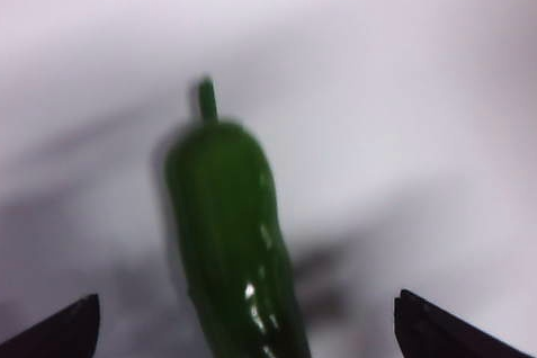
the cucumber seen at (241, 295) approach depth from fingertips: 0.5 inches
